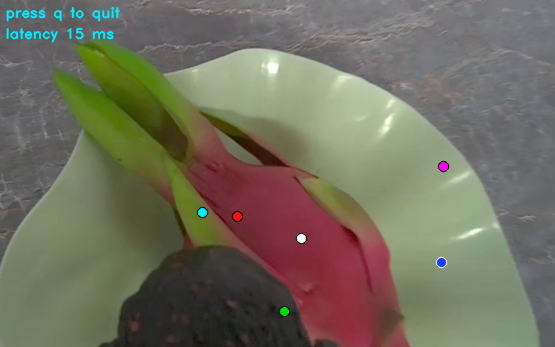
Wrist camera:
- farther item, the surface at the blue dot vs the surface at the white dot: surface at the blue dot
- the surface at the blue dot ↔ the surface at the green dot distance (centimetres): 15.3
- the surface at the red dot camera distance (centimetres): 14.6
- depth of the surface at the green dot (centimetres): 8.9
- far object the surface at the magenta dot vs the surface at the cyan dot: surface at the magenta dot
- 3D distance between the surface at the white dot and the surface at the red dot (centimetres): 2.5
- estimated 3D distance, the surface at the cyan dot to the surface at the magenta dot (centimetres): 12.9
